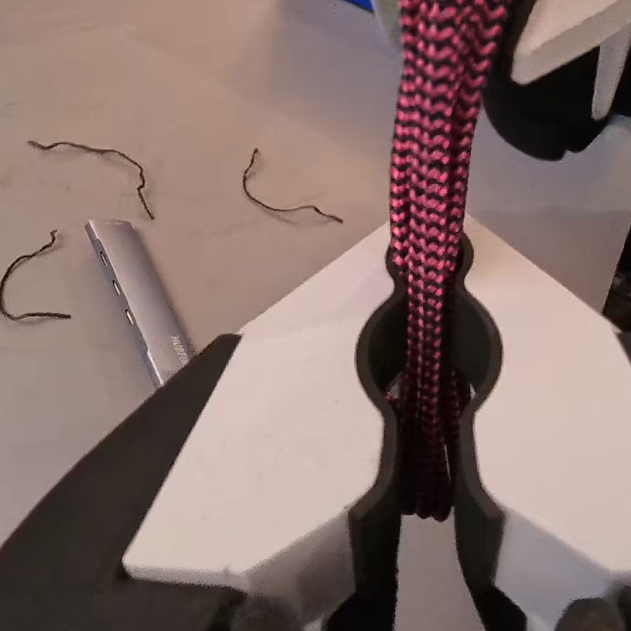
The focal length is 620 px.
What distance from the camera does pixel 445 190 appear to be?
0.311 feet

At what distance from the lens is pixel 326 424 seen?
0.082 m

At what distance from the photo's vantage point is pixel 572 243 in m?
0.353

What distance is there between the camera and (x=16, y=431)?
0.301 meters

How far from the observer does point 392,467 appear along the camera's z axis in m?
0.075

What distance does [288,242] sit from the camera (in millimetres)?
351

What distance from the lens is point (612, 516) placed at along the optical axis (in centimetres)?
6.4

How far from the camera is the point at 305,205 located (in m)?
0.364
